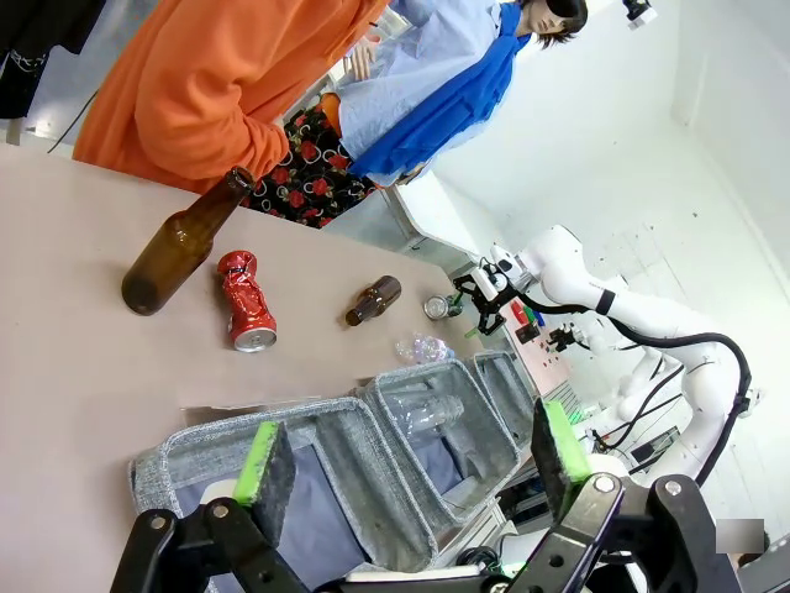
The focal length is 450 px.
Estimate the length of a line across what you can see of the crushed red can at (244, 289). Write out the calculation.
Physical size: about 12.4 cm
Edges: (238, 251), (256, 350)
Apparent size = sqrt((256 - 238)^2 + (350 - 251)^2) = 101 px
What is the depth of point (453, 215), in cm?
185.4
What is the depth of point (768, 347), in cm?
264.9
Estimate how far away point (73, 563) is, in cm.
23.5
